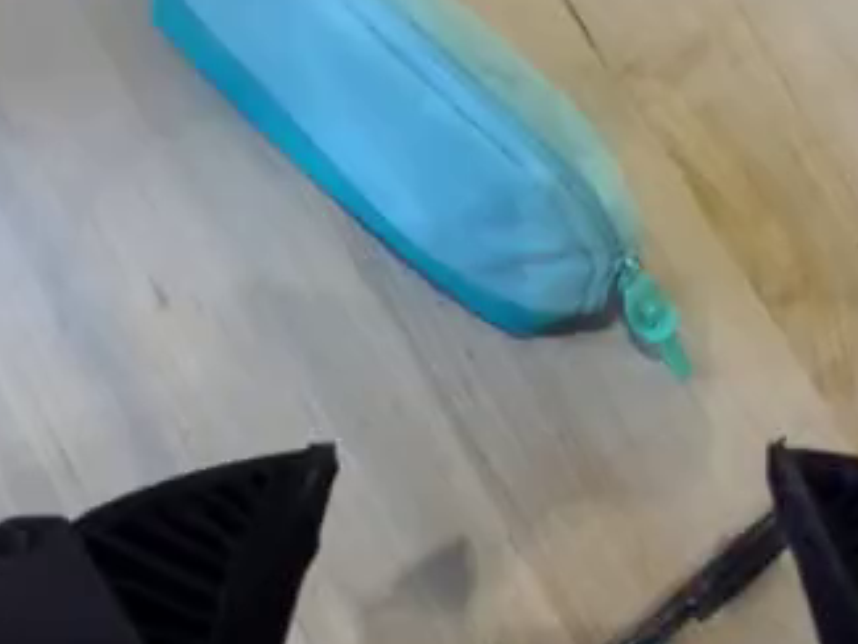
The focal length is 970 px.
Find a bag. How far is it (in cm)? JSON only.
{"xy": [389, 117], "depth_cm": 33.2}
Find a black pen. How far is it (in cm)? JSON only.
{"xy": [666, 618], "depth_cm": 37.8}
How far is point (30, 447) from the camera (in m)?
0.384
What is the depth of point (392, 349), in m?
0.395
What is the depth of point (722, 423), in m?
0.395
